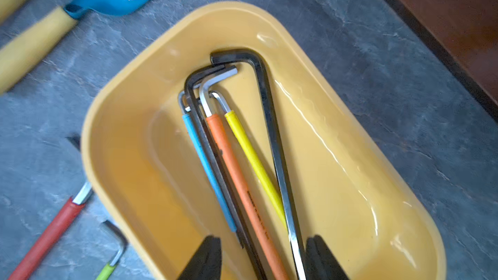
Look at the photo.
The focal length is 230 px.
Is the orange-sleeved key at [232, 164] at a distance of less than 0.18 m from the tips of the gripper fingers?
Yes
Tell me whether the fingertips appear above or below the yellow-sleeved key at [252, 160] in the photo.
Below
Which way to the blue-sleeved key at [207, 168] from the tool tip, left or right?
Left
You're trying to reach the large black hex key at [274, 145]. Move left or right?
Right
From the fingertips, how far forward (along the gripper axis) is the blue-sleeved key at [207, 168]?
0.107 m
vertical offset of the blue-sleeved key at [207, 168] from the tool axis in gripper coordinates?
Down: 0.043 m
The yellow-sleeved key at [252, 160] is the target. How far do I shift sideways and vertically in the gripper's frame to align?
Left: 0.007 m, down: 0.037 m
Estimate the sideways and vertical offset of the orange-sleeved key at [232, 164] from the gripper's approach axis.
Left: 0.025 m, down: 0.037 m
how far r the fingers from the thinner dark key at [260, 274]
0.135 m
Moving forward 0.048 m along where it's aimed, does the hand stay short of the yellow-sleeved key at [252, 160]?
Yes
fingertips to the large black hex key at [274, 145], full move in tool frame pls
Right: 0.012 m, down: 0.024 m, forward: 0.113 m
